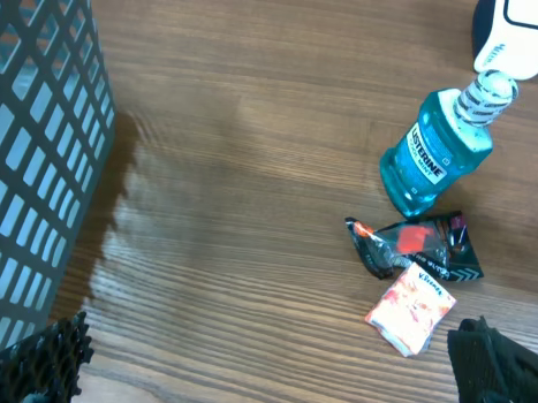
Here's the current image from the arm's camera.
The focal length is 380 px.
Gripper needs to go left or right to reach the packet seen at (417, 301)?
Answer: Right.
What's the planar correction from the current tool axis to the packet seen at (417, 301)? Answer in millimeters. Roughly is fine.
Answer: Right: 140 millimeters, down: 159 millimeters.
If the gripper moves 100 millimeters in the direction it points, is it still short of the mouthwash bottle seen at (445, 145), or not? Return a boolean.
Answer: True
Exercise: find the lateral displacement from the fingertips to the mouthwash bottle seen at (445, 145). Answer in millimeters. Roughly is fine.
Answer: Right: 150 millimeters.
